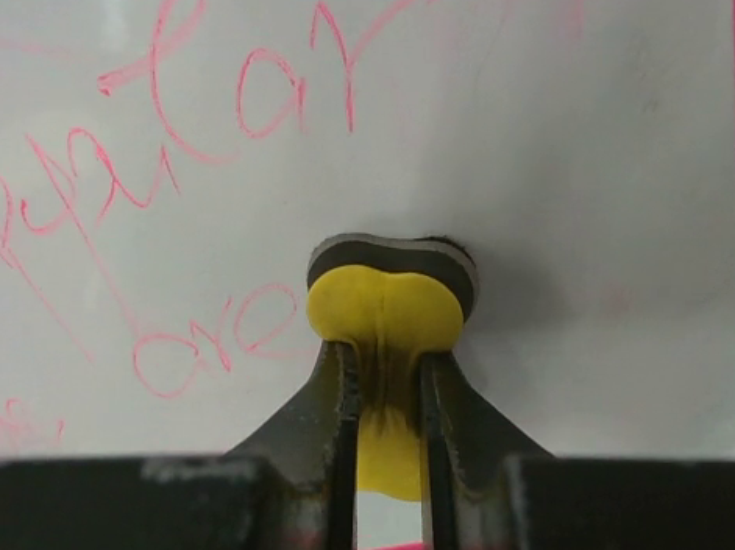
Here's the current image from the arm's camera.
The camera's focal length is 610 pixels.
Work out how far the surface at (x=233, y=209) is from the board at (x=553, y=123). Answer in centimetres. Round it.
7 cm
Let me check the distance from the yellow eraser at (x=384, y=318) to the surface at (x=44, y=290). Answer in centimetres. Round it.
9 cm
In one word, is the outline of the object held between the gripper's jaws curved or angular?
Curved
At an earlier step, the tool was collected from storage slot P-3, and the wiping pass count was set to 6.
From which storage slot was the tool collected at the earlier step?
The tool was collected from storage slot P-3.
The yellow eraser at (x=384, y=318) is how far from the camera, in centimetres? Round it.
13 cm
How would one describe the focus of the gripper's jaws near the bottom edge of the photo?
The parts of the jaws nearest the camera appear blurred and out of focus.
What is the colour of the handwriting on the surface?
Pinkish red
